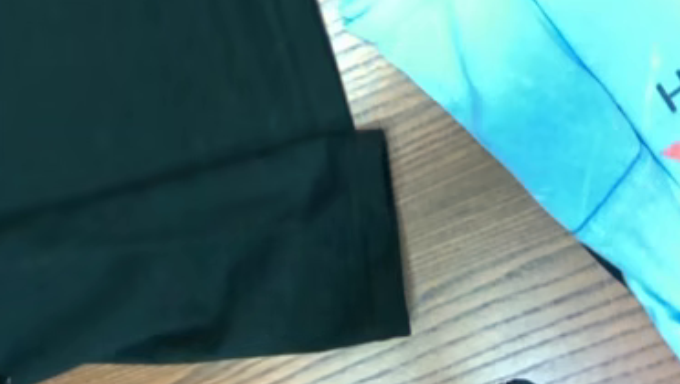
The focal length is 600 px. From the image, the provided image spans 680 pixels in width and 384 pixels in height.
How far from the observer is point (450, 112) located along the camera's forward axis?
0.30 m

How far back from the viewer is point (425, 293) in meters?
0.33

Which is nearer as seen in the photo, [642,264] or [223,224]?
[642,264]

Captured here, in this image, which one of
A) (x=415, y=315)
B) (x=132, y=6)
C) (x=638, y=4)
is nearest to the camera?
(x=638, y=4)

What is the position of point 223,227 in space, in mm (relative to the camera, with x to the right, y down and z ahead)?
(-66, 20, 331)

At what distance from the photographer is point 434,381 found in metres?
0.34

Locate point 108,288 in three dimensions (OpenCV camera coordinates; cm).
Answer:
(-13.8, 5.8, 33.9)

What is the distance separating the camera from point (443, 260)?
32.6 centimetres

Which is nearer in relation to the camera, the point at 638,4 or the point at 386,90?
the point at 638,4

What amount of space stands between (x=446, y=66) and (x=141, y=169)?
0.17m

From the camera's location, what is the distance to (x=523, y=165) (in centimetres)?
28.7

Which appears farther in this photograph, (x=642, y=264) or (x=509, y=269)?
(x=509, y=269)

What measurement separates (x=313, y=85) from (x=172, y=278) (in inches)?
5.46

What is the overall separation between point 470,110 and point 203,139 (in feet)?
0.46

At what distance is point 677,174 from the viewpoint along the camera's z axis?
28.6 cm

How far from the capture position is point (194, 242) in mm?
334

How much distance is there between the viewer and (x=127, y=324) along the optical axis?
343 mm

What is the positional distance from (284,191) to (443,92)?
0.318 feet

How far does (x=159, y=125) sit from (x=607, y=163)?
0.22 meters

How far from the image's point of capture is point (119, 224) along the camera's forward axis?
333 mm

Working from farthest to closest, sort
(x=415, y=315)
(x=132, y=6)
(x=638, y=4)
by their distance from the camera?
(x=415, y=315) → (x=132, y=6) → (x=638, y=4)

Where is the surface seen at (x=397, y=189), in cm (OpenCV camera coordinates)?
(2.9, -0.1, 31.9)

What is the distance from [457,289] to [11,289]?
10.46 inches
